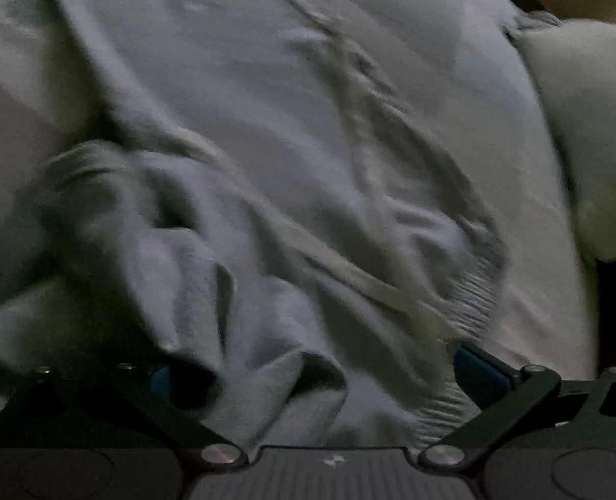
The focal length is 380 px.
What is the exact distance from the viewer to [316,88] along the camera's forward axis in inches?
11.50

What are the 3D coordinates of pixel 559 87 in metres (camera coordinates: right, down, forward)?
(0.487, -0.329, 0.578)

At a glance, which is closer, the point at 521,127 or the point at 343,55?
the point at 343,55

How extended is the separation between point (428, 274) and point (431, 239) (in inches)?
1.28

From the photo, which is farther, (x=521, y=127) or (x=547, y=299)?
(x=521, y=127)

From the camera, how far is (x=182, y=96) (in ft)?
0.741

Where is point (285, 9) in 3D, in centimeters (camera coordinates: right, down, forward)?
(-2.6, -22.6, 30.6)

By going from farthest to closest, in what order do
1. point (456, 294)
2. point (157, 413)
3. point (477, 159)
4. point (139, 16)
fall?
point (477, 159)
point (456, 294)
point (139, 16)
point (157, 413)

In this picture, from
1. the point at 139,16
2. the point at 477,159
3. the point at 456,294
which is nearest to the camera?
the point at 139,16

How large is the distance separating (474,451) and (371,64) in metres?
0.355

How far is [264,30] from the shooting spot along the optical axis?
28.6 centimetres

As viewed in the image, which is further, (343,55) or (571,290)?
(571,290)

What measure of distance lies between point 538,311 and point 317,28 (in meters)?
0.390

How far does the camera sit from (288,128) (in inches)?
10.30

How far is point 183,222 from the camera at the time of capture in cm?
18.0

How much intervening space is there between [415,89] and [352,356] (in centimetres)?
28.8

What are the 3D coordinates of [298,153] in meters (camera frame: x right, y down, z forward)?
(-0.007, -0.066, 0.256)

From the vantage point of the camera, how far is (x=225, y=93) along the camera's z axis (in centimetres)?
24.4

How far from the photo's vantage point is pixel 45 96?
18.2cm

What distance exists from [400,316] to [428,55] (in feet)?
1.132

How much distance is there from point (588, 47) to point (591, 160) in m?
0.285

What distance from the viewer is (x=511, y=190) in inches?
16.48

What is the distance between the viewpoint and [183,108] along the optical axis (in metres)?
0.223
